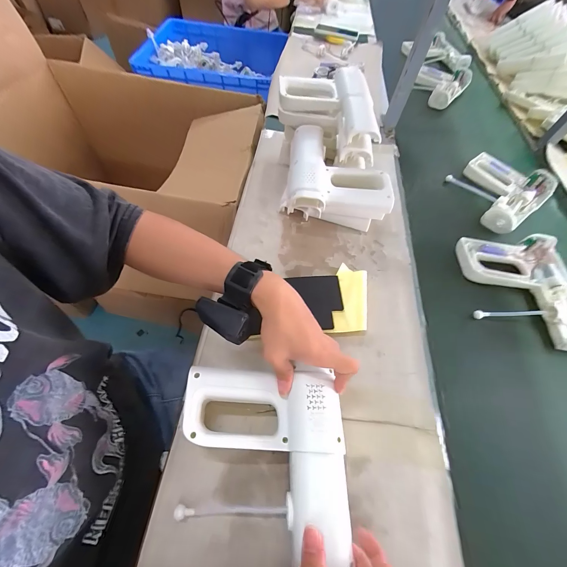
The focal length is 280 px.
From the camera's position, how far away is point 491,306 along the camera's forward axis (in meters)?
0.465

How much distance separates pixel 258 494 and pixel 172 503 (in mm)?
96

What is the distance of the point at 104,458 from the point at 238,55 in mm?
1494

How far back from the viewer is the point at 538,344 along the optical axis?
0.452 metres

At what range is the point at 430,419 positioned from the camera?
367 mm

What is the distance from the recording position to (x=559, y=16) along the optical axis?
929 millimetres

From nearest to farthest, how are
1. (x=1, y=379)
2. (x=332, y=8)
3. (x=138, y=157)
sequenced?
(x=1, y=379) < (x=138, y=157) < (x=332, y=8)

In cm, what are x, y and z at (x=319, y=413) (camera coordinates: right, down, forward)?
(4.2, 14.8, 31.3)

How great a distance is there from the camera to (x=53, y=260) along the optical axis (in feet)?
0.950

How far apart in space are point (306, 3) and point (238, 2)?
30.3 cm

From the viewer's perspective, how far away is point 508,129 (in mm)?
822

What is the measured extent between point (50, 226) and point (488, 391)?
660 mm

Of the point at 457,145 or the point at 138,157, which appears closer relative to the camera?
the point at 457,145

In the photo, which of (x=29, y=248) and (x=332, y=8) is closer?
(x=29, y=248)

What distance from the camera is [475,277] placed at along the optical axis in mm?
500

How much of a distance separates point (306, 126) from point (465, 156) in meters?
0.595

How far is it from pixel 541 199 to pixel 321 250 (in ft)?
1.751

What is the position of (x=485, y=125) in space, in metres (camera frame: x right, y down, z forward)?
(0.637, -0.497, 0.857)

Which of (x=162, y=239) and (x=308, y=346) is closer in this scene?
(x=308, y=346)

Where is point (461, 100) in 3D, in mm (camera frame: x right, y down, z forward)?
(608, -622, 926)

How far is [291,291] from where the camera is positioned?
320 millimetres

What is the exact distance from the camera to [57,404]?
292 millimetres

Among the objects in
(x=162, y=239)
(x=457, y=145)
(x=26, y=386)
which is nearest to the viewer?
(x=26, y=386)
